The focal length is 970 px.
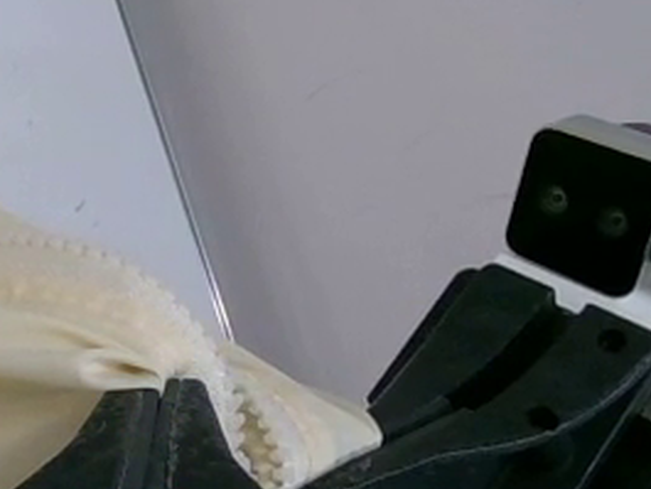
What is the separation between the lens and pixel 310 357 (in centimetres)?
81.4

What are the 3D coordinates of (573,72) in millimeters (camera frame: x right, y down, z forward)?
(171, -119, 707)

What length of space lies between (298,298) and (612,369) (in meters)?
0.581

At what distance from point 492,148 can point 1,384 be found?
1.945 feet

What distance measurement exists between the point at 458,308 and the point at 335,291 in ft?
1.766

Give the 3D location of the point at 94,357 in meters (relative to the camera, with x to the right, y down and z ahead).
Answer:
(-0.042, 0.021, 0.173)

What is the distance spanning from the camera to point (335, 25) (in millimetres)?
784

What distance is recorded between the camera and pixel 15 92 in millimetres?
622

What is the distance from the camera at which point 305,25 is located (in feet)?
2.612

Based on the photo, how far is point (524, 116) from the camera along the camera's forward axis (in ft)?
2.374

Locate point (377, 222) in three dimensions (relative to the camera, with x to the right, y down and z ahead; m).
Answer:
(0.039, -0.017, 0.780)

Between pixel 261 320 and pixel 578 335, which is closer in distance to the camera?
pixel 578 335

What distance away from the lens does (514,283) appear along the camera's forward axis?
0.884ft

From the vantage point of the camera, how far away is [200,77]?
33.16 inches

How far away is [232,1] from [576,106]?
300 mm

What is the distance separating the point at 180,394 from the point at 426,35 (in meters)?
0.650

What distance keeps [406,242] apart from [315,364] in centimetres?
13.1

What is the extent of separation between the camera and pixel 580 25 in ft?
2.306

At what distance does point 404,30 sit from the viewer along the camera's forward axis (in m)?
0.760
